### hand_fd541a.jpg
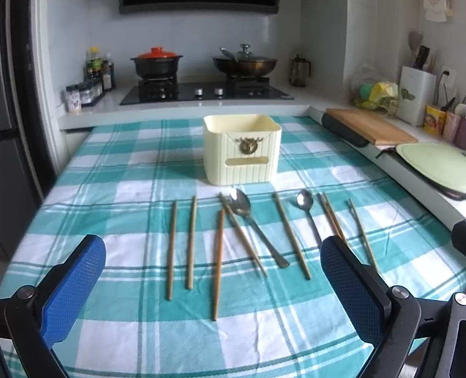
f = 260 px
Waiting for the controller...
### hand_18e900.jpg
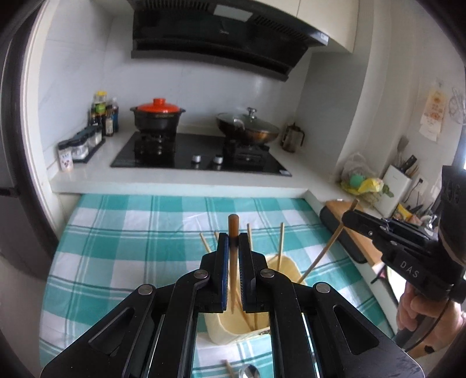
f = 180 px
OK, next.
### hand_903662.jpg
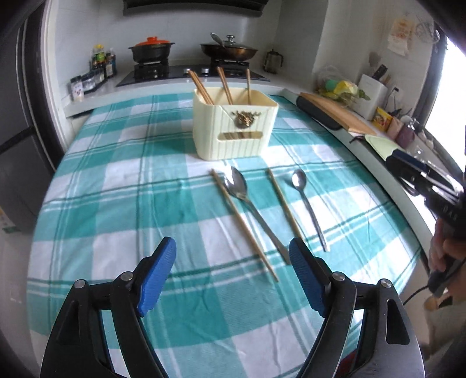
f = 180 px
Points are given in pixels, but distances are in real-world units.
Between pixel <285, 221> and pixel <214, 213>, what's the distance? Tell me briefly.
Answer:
Straight line: 0.121 metres.
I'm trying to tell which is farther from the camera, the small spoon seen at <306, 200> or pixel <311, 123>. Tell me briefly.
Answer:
The farther one is pixel <311, 123>.
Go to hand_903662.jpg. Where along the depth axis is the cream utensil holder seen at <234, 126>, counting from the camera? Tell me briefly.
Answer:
Depth: 0.327 metres.
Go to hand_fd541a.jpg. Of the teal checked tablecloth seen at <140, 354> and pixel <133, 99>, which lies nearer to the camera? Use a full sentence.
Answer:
The teal checked tablecloth seen at <140, 354> is closer to the camera.
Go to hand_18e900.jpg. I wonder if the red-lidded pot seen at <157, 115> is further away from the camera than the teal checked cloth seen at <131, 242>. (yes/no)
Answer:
yes
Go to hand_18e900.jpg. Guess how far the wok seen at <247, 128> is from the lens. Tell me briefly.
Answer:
Maybe 0.692 metres.
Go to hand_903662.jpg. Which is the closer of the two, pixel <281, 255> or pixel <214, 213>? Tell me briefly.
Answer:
That's pixel <281, 255>.
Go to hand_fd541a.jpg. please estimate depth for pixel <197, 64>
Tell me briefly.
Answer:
The camera is 1.345 metres from pixel <197, 64>.
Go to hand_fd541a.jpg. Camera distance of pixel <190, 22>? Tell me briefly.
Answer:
About 1.203 metres.
